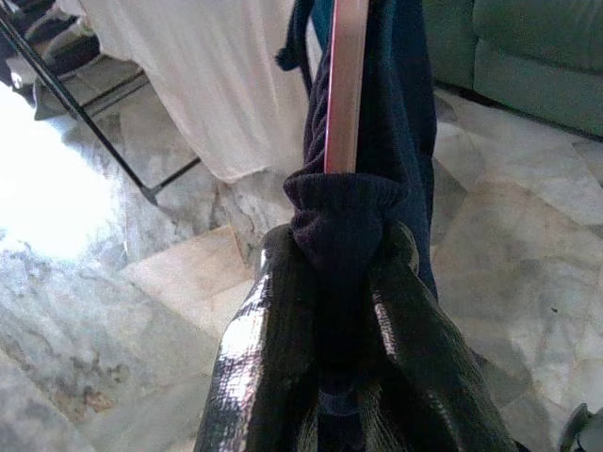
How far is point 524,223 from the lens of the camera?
0.992 metres

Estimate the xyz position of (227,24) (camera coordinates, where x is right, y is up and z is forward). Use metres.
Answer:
(-0.146, 0.392, 0.734)

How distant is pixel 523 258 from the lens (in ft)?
3.061

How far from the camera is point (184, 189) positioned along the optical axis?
49.04 inches

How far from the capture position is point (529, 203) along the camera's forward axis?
1.026 meters

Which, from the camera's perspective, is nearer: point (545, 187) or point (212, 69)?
point (212, 69)

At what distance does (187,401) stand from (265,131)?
64.7 centimetres

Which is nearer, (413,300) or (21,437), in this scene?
(413,300)

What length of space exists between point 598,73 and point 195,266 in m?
1.158

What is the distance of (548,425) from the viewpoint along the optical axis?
0.717m

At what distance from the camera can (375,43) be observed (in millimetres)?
98

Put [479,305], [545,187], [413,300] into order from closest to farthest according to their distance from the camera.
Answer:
1. [413,300]
2. [479,305]
3. [545,187]

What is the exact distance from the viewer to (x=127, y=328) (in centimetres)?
96.4

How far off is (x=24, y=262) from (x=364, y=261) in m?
1.409

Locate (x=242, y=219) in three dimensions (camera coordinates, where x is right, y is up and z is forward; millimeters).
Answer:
(-177, 16, 1120)

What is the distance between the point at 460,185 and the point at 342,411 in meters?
1.125

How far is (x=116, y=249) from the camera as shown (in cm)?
113.5

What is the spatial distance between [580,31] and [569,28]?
25 millimetres

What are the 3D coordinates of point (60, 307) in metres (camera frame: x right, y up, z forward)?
(-0.667, -0.228, 1.036)

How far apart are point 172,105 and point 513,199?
0.936 m

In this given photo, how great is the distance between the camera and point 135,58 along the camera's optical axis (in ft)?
2.578

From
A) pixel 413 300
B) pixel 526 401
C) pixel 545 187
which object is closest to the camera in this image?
pixel 413 300

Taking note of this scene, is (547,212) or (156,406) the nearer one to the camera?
(156,406)
